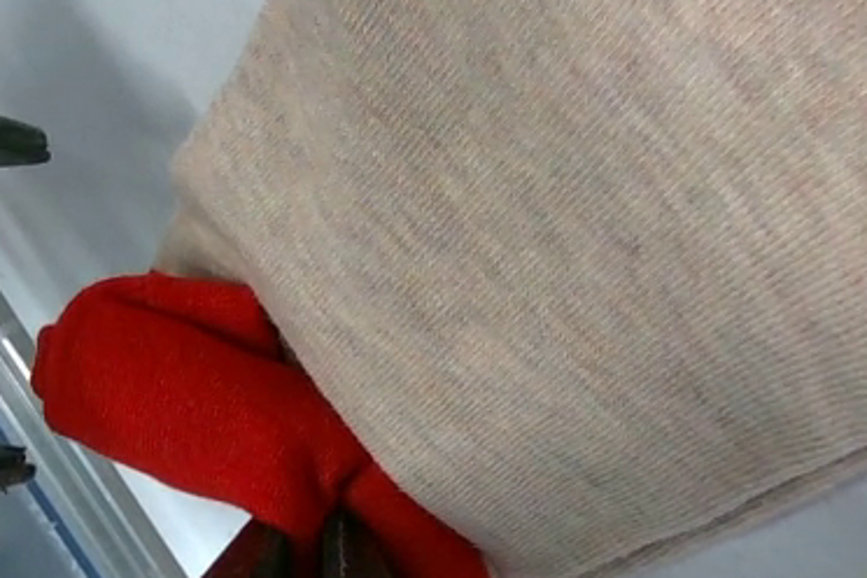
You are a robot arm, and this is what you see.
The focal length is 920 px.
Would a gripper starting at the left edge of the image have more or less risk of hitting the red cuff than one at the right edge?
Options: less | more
more

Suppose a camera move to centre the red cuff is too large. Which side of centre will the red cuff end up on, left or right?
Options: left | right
right

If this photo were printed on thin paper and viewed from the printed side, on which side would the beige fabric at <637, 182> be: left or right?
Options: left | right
right

